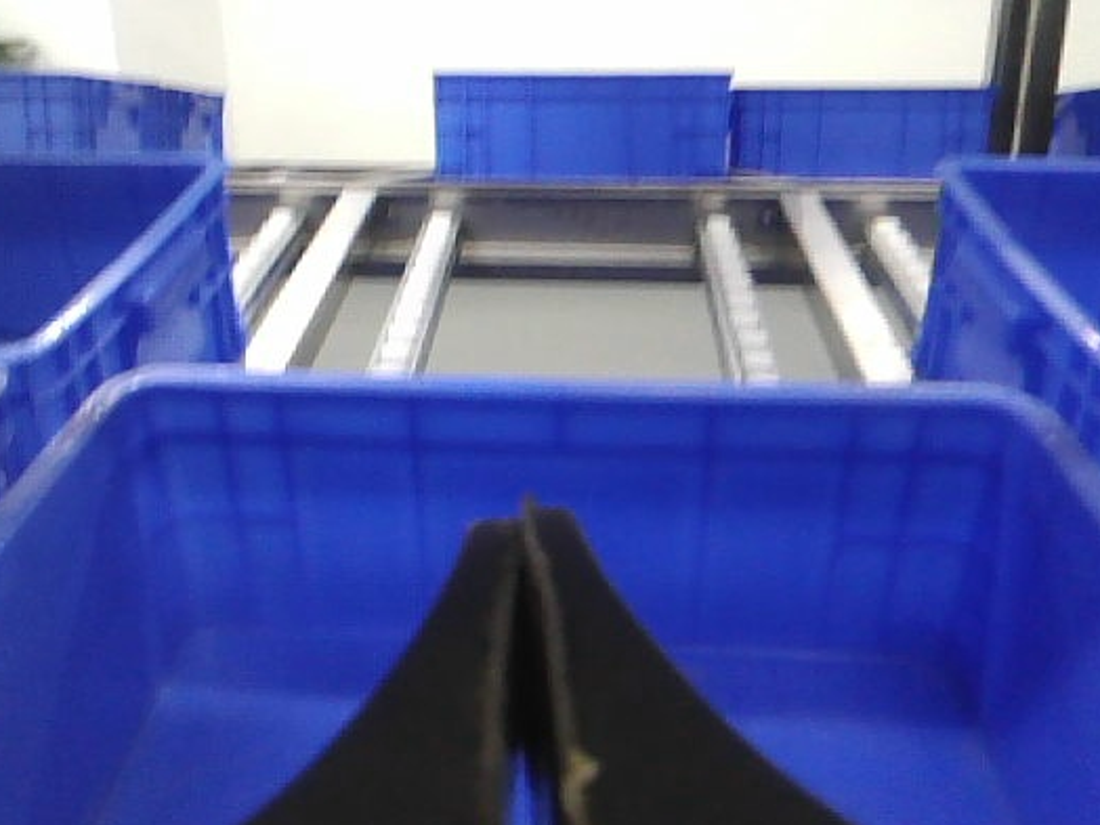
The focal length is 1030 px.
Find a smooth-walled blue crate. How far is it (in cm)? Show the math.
Position in the image: (588, 129)
Edges: (437, 129), (725, 129)
Apparent size = 725 − 437 = 288 px
Real size ≈ 38.9 cm
Distance = focal length × real size ÷ apparent size = 1030 × 38.9 ÷ 288 = 139.1 cm
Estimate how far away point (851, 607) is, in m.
0.506
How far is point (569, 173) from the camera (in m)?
1.418
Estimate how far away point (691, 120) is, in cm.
138.1
